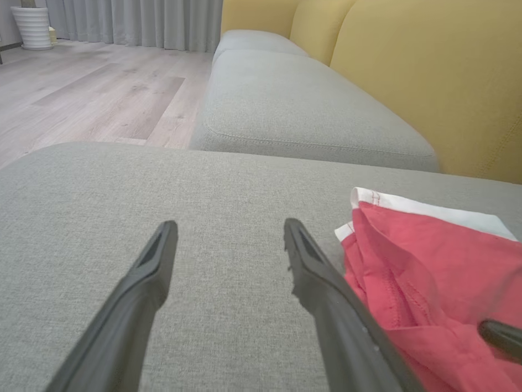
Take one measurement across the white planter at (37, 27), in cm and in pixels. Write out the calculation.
Actual size ≈ 28.0 cm
Opposite edges: (19, 29), (48, 26)
Apparent size = √((48 − 19)² + (29 − 26)²) = 29 px
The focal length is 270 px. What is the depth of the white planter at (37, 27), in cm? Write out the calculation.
Depth = focal length × actual size ÷ apparent size = 270 × 28.0 ÷ 29 = 260.7 cm
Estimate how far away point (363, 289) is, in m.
0.170
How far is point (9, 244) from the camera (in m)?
0.226
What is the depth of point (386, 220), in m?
0.196
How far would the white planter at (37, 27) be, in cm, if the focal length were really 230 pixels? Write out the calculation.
Depth = focal length × actual size ÷ apparent size = 230 × 28.0 ÷ 29 = 222.1 cm
